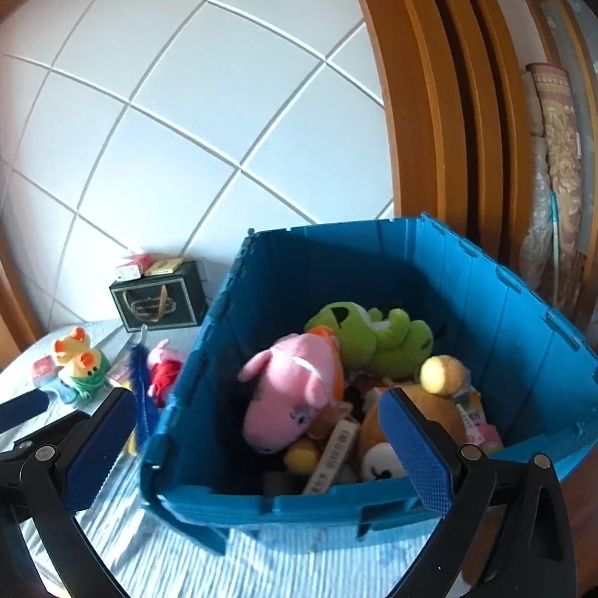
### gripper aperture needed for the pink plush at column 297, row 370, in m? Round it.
0.07m.

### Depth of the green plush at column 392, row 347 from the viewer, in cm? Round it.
39cm.

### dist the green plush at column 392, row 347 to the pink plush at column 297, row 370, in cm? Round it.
22cm.

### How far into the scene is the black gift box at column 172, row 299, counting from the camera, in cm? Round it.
86cm.

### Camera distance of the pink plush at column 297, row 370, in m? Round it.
0.24m.

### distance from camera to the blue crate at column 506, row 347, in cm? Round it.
28cm.

